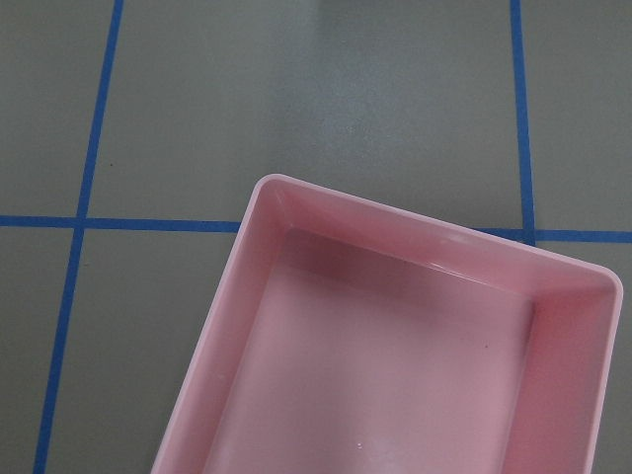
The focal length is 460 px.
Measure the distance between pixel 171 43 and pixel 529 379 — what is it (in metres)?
0.451

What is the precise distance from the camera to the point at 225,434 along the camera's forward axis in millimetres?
374

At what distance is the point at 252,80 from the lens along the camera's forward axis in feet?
1.465

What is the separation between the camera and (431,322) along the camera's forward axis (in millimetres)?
386

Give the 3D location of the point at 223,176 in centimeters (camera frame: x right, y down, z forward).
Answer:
(-8.7, -5.5, 42.6)

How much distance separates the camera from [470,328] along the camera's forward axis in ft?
1.256

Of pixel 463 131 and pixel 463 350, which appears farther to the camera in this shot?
pixel 463 131

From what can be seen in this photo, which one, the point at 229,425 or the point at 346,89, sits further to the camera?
the point at 346,89

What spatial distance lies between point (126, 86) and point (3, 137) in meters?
0.130

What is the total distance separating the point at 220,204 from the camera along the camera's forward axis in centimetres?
41.9

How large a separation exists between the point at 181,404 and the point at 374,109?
304 millimetres

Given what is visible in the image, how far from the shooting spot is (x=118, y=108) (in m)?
0.447

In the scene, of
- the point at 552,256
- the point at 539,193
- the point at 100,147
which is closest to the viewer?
the point at 552,256

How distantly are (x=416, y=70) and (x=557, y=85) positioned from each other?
5.22 inches

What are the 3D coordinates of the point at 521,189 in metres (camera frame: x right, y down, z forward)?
(0.183, -0.042, 0.409)

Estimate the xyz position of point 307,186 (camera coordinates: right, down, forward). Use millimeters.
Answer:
(-7, -34, 317)

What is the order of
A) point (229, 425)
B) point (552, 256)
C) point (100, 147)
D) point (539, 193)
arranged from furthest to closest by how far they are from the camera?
point (100, 147) → point (539, 193) → point (229, 425) → point (552, 256)

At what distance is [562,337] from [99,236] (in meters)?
0.396

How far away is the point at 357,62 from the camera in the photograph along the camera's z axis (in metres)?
0.445

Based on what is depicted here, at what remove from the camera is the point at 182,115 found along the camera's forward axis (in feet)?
1.449

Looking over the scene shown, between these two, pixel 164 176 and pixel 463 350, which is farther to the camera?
pixel 164 176

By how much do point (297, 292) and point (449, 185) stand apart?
0.168 m

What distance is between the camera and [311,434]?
371mm
